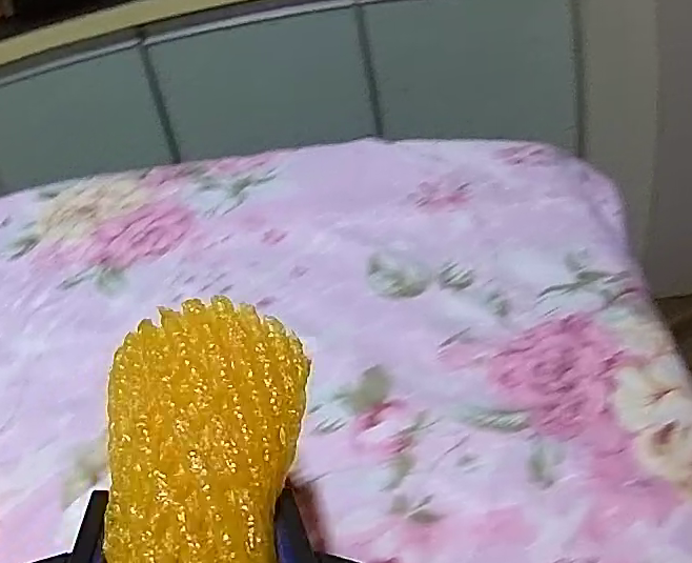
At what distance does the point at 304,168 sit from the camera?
0.494 metres

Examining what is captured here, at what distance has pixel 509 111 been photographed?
3.658ft

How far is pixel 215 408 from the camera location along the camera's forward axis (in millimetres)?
105

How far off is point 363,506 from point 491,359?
97 mm

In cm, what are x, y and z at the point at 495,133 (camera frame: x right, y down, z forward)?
(27.9, -26.8, 113.8)

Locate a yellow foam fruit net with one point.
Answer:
(200, 506)

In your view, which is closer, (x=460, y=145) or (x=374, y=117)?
(x=460, y=145)

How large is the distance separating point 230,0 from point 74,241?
69.6cm

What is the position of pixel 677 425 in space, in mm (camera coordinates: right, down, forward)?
(149, 57, 254)

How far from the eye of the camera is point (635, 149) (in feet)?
3.064

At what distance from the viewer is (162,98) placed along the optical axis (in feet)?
3.497

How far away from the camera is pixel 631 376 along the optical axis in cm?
27.9

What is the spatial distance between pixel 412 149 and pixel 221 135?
0.677 m

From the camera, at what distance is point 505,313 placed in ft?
1.079

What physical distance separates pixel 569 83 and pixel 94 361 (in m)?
1.016

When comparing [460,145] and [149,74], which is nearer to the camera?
[460,145]

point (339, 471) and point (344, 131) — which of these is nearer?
point (339, 471)

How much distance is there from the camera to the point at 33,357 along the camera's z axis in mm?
343
